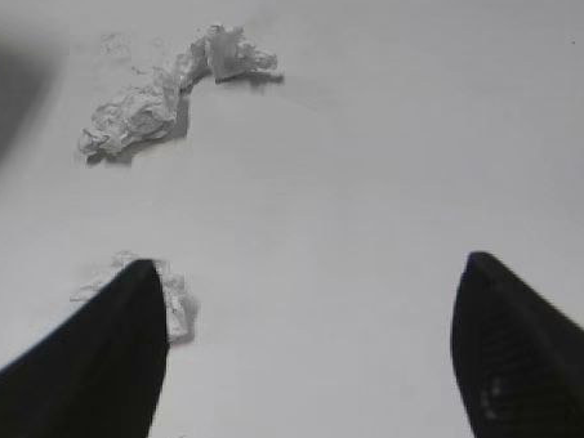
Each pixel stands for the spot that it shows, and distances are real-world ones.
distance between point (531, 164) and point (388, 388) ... 17.4 cm
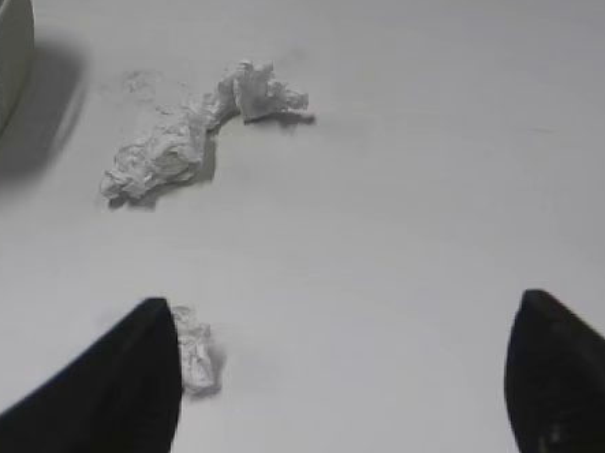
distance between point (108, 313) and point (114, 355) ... 24.6 cm
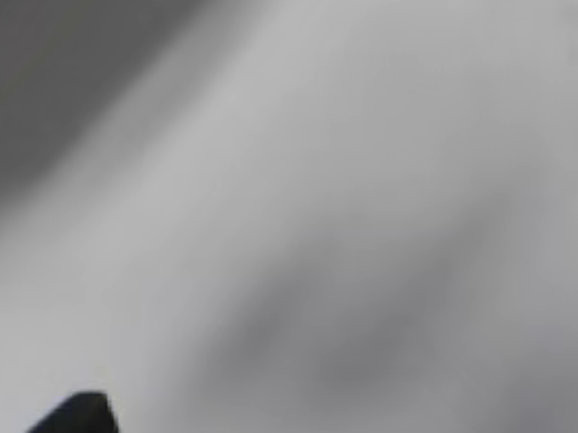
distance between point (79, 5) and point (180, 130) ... 3.5 cm
